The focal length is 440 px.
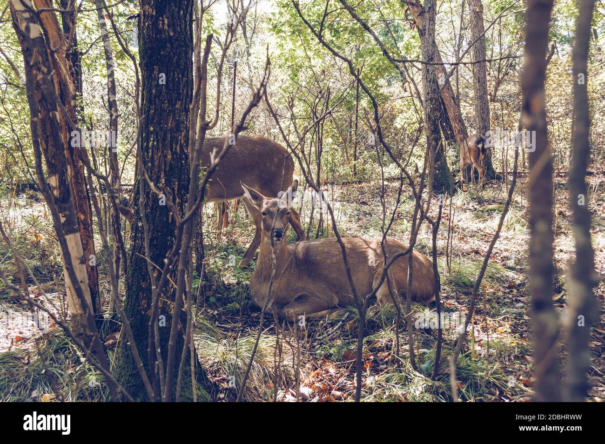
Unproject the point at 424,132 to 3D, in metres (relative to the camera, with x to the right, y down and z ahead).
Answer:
(3.13, -2.30, 11.38)

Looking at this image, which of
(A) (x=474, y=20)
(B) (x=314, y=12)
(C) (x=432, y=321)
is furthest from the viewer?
(A) (x=474, y=20)

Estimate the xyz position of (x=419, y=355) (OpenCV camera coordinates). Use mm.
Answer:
(1010, 1155, 3828)

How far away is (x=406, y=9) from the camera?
1177 cm

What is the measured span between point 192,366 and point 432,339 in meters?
2.88

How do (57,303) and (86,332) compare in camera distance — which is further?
(57,303)

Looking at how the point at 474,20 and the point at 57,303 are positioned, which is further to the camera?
the point at 474,20

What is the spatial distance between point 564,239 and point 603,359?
387cm

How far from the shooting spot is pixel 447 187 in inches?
422

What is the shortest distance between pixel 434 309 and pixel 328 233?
2.81 meters

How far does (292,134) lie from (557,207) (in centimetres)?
626

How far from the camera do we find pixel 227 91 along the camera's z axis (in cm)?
1612

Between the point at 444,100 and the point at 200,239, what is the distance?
8.37m

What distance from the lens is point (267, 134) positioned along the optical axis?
12734mm

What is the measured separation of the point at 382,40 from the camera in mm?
20312

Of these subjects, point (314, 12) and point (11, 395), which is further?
point (314, 12)

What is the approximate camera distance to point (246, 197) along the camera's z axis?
655 centimetres

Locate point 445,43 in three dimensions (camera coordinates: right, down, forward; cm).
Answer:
(716, -895, 2217)

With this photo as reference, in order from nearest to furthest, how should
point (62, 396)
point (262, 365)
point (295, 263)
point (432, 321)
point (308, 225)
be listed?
1. point (62, 396)
2. point (262, 365)
3. point (432, 321)
4. point (295, 263)
5. point (308, 225)

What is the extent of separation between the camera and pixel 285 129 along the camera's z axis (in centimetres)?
1162

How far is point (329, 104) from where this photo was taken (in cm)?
1033

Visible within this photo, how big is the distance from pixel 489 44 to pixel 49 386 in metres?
25.0

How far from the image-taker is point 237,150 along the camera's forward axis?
745 centimetres
